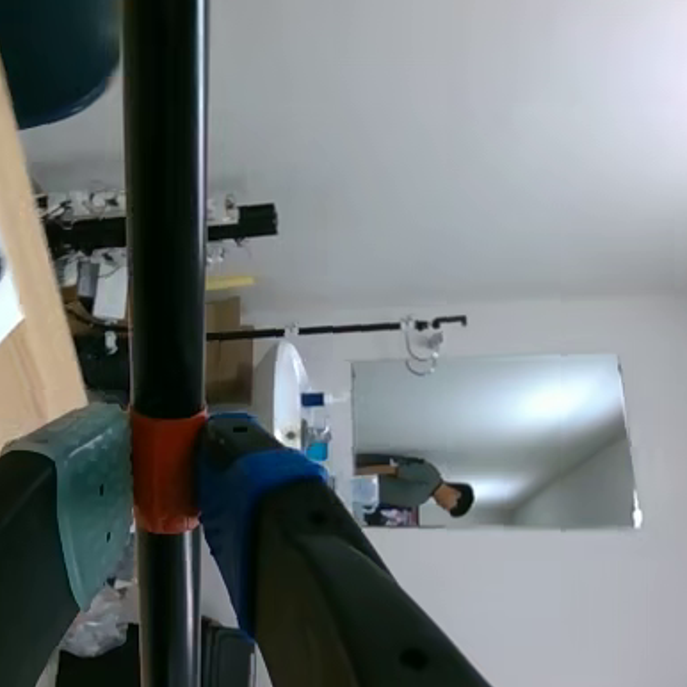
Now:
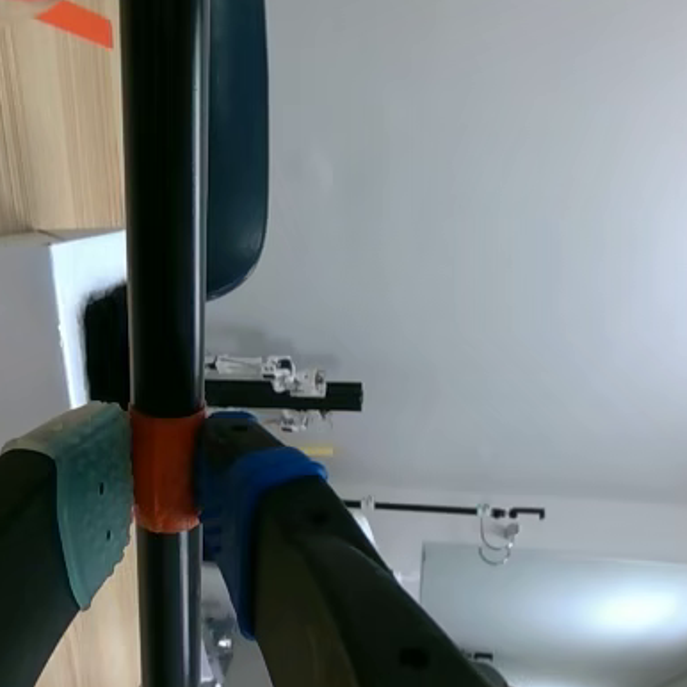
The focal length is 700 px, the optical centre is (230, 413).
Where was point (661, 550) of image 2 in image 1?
[576, 341]
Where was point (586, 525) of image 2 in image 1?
[506, 325]
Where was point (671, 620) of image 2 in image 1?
[586, 405]
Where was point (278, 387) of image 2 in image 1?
hidden
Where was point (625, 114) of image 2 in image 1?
out of view
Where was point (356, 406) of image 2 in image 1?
[272, 230]
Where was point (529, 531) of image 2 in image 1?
[453, 339]
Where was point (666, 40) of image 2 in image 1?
out of view
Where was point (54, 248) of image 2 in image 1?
out of view
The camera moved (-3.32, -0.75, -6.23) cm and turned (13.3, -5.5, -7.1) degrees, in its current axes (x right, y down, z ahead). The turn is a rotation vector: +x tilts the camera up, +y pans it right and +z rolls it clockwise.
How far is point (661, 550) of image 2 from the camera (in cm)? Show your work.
In image 1: (576, 341)
Lens distortion: small
Corrected for the turn = (576, 341) rotated by (-13.3, 5.5, 7.1) degrees = (665, 555)
Shift in y = 555 - 550 = 5 px, too small to triangulate
Estimated depth ≈ 232.2 cm
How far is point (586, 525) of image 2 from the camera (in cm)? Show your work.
In image 1: (506, 325)
Lens distortion: small
Corrected for the turn = (506, 325) rotated by (-13.3, 5.5, 7.1) degrees = (587, 529)
Shift in y = 529 - 525 = 4 px, too small to triangulate
Estimated depth ≈ 242.3 cm
